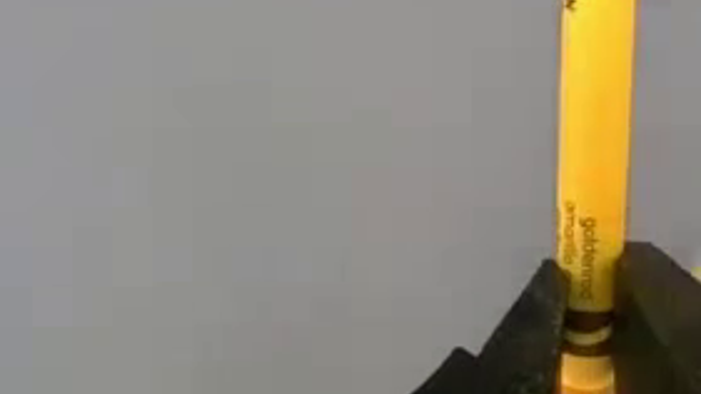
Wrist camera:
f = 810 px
- the stick at (589, 288) depth value: 9.0 cm
- the yellow crayon at (594, 13) depth value: 8.6 cm
- the spot at pixel (38, 203) depth value: 17.4 cm
- the spot at pixel (56, 170) depth value: 17.4 cm
- the spot at pixel (223, 113) depth value: 16.9 cm
- the spot at pixel (470, 118) depth value: 16.0 cm
- sensor-to-spot at pixel (664, 180) distance: 15.2 cm
- the spot at pixel (253, 26) depth estimate: 17.0 cm
